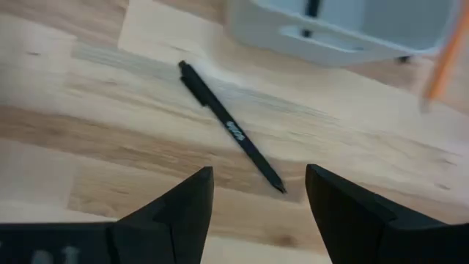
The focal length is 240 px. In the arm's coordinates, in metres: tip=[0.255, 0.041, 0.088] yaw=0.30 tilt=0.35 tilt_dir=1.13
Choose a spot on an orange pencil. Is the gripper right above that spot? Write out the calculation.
Orange pencil: pixel (442, 70)
Where the gripper would land: (222, 146)
Error right in the image ≈ 0.228 m
Error up in the image ≈ 0.071 m
Image right, in the arm's axes = (cos(yaw), sin(yaw)) = (cos(0.30), sin(0.30)) = (0.955, 0.296)
Image up, in the arm's axes = (-sin(yaw), cos(yaw)) = (-0.296, 0.955)
Move = error right · image right + error up · image up = 0.228 · (0.955, 0.296) + 0.071 · (-0.296, 0.955) = (0.197, 0.135) m
Goal = tip + move = (0.255, 0.041) + (0.197, 0.135) = (0.452, 0.176) m
Length of the move = √(0.197² + 0.135²) = 0.239 m
Lined up (within 0.02 m)? 0.239 ≥ 0.02, so no
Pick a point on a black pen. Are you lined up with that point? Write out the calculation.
Black pen: pixel (191, 79)
Where the gripper would land: (222, 146)
Error right in the image ≈ -0.025 m
Error up in the image ≈ 0.056 m
Image right, in the arm's axes = (cos(yaw), sin(yaw)) = (cos(0.30), sin(0.30)) = (0.955, 0.296)
Image up, in the arm's axes = (-sin(yaw), cos(yaw)) = (-0.296, 0.955)
Move = error right · image right + error up · image up = -0.025 · (0.955, 0.296) + 0.056 · (-0.296, 0.955) = (-0.040, 0.046) m
Goal = tip + move = (0.255, 0.041) + (-0.040, 0.046) = (0.215, 0.087) m
Length of the move = √((-0.040)² + 0.046²) = 0.061 m
Lined up (within 0.02 m)? 0.061 ≥ 0.02, so no
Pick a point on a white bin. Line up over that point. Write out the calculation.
White bin: pixel (412, 30)
Where the gripper would land: (222, 146)
Error right in the image ≈ 0.124 m
Error up in the image ≈ 0.085 m
Image right, in the arm's axes = (cos(yaw), sin(yaw)) = (cos(0.30), sin(0.30)) = (0.955, 0.296)
Image up, in the arm's axes = (-sin(yaw), cos(yaw)) = (-0.296, 0.955)
Move = error right · image right + error up · image up = 0.124 · (0.955, 0.296) + 0.085 · (-0.296, 0.955) = (0.093, 0.118) m
Goal = tip + move = (0.255, 0.041) + (0.093, 0.118) = (0.348, 0.159) m
Length of the move = √(0.093² + 0.118²) = 0.150 m
Lined up before moving (within 0.02 m)? 0.150 ≥ 0.02, so no
